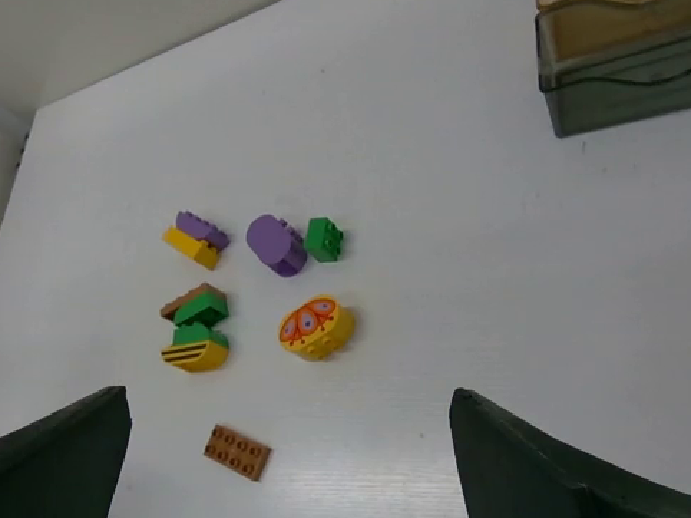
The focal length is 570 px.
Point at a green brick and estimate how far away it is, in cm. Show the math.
Location: (323, 237)
Opposite edges: (319, 261), (327, 219)
Size in pixels = sqrt((327 - 319)^2 + (261 - 219)^2) = 43 px
Real size: about 4.0 cm
Distance from the camera = focal length * real size / size in pixels = 570 * 4.0 / 43 = 53.0 cm
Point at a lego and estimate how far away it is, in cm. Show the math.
Location: (228, 448)
Opposite edges: (229, 468), (244, 436)
Size in pixels = sqrt((244 - 229)^2 + (468 - 436)^2) = 35 px
Real size: about 3.1 cm
Distance from the camera = focal length * real size / size in pixels = 570 * 3.1 / 35 = 50.5 cm
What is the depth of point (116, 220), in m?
0.736
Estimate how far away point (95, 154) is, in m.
0.820
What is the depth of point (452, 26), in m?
0.565
